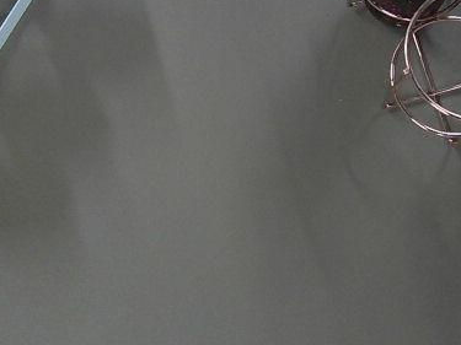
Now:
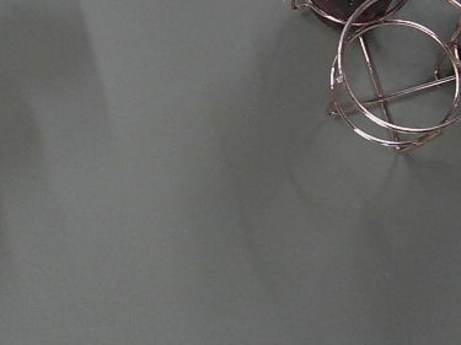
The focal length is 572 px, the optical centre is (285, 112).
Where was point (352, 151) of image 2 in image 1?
[406, 144]
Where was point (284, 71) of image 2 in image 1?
[339, 66]
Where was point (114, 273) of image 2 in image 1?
[177, 256]
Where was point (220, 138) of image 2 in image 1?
[278, 129]
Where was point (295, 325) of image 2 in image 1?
[350, 310]
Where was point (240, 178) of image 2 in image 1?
[297, 168]
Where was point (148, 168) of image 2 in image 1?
[209, 157]
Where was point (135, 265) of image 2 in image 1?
[197, 249]
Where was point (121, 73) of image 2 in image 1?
[183, 66]
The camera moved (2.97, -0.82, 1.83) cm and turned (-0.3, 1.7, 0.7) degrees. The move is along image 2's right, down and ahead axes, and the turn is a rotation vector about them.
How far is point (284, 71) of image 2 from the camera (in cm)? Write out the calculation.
Same point in image 1: (339, 66)
Lens distortion: small
Without the rotation = (339, 66) rotated by (0.3, -1.7, -0.7) degrees = (321, 63)
Disparity in x = 321 − 284 = 37 px
Pixels from centre = 321 − 285 = 36 px
Depth = (focal length × move right − pixels from centre × move ahead) ÷ disparity = (572 × 2.97 − 36 × 1.83) ÷ 37 = (1698.84 − 65.88) ÷ 37 = 1632.96 ÷ 37 = 44.1 cm
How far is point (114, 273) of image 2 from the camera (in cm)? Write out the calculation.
Same point in image 1: (177, 256)
Lens distortion: small
Without the rotation = (177, 256) rotated by (0.3, -1.7, -0.7) degrees = (161, 255)
Disparity in x = 161 − 114 = 47 px
Pixels from centre = 161 − 285 = -124 px
Depth = (focal length × move right − pixels from centre × move ahead) ÷ disparity = (572 × 2.97 − (-124) × 1.83) ÷ 47 = (1698.84 − (-226.92)) ÷ 47 = 1925.76 ÷ 47 = 41.0 cm
